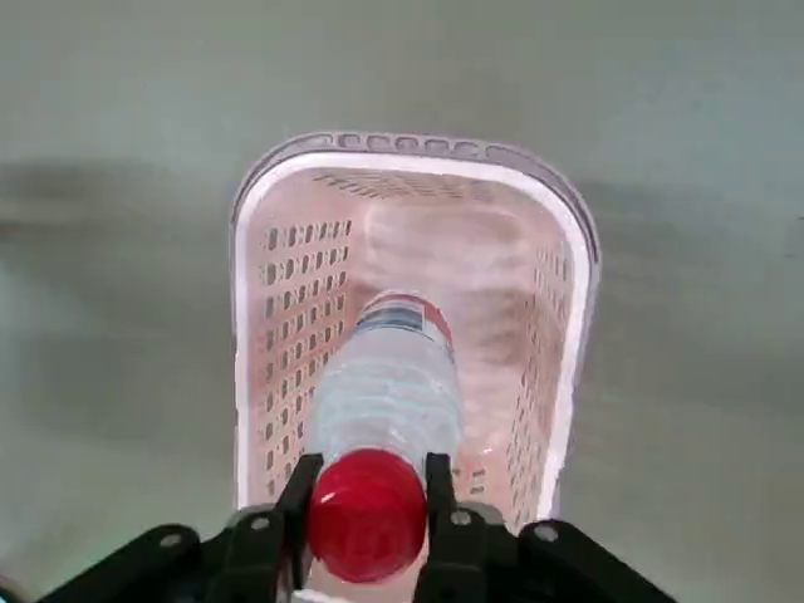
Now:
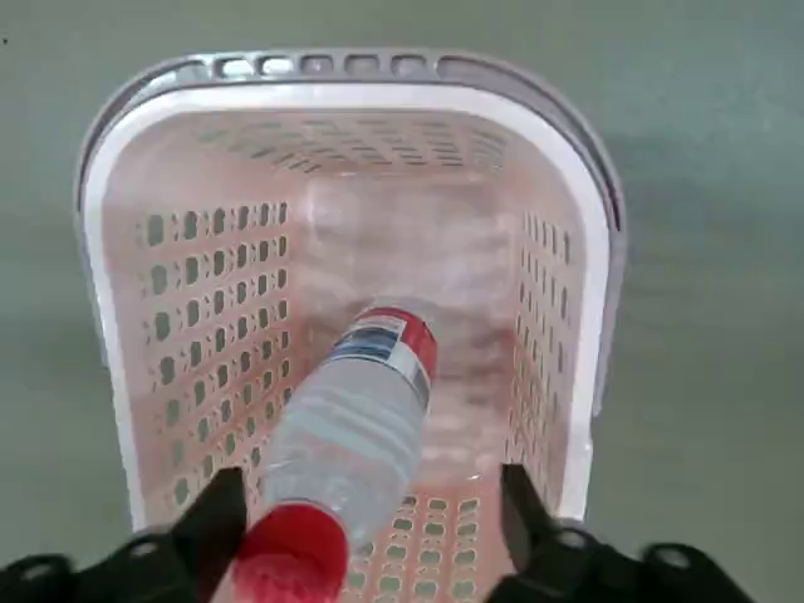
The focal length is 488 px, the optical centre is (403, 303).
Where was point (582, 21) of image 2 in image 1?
[592, 92]
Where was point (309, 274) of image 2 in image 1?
[362, 276]
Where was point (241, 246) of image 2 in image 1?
[319, 253]
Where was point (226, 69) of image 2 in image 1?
[345, 141]
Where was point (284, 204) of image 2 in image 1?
[350, 221]
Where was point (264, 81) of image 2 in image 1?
[369, 150]
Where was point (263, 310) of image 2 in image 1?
[328, 303]
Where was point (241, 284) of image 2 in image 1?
[316, 281]
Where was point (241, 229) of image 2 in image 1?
[321, 239]
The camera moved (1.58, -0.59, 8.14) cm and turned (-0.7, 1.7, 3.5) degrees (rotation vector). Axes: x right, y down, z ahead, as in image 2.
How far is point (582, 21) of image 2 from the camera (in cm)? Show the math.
Match in image 1: (592, 92)
Lens distortion: small
Corrected for the turn = (592, 92) rotated by (0.7, -1.7, -3.5) degrees = (563, 76)
Parallax in y = 76 - 21 = 55 px
Pixels from centre = 76 - 303 = -227 px
Depth = (focal length · move down - pixels from centre · move ahead) / parallax = (488 · (-0.59) - (-227) · 8.14) / 55 = (-287.92 - (-1847.78)) / 55 = 1559.86 / 55 = 28.4 cm
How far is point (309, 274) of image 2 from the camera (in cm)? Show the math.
Match in image 1: (362, 276)
Lens distortion: small
Corrected for the turn = (362, 276) rotated by (0.7, -1.7, -3.5) degrees = (346, 273)
Parallax in x = 346 - 309 = 37 px
Pixels from centre = 346 - 403 = -57 px
Depth = (focal length · move right - pixels from centre · move ahead) / parallax = (488 · 1.58 - (-57) · 8.14) / 37 = (771.04 - (-463.98)) / 37 = 1235.02 / 37 = 33.4 cm
